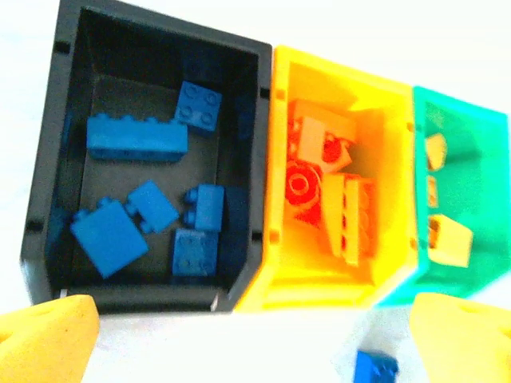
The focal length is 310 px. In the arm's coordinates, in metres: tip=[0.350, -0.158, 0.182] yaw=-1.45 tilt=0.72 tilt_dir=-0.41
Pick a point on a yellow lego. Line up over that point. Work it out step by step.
Yellow lego: pixel (449, 249)
Where the gripper would land: (172, 270)
Offset right in the picture ≈ 0.216 m
Offset up in the picture ≈ 0.011 m
Picture right, in the arm's axes = (cos(yaw), sin(yaw)) = (cos(-1.45), sin(-1.45)) = (0.121, -0.993)
Picture up, in the arm's axes = (-sin(yaw), cos(yaw)) = (0.993, 0.121)
Move = offset right * picture right + offset up * picture up = 0.216 * (0.121, -0.993) + 0.011 * (0.993, 0.121) = (0.037, -0.213) m
Goal = tip + move = (0.350, -0.158) + (0.037, -0.213) = (0.387, -0.371) m
Distance to move = sqrt(0.037^2 + (-0.213)^2) = 0.216 m
Lined up already (within 0.02 m)? 0.216 >= 0.02, so no
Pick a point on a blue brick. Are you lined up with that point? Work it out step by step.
Blue brick: pixel (105, 233)
Where the gripper would land: (172, 270)
Offset right in the picture ≈ -0.043 m
Offset up in the picture ≈ 0.025 m
Picture right, in the arm's axes = (cos(yaw), sin(yaw)) = (cos(-1.45), sin(-1.45)) = (0.121, -0.993)
Picture up, in the arm's axes = (-sin(yaw), cos(yaw)) = (0.993, 0.121)
Move = offset right * picture right + offset up * picture up = -0.043 * (0.121, -0.993) + 0.025 * (0.993, 0.121) = (0.020, 0.046) m
Goal = tip + move = (0.350, -0.158) + (0.020, 0.046) = (0.370, -0.112) m
Distance to move = sqrt(0.020^2 + 0.046^2) = 0.050 m
Lined up (within 0.02 m)? 0.050 >= 0.02, so no
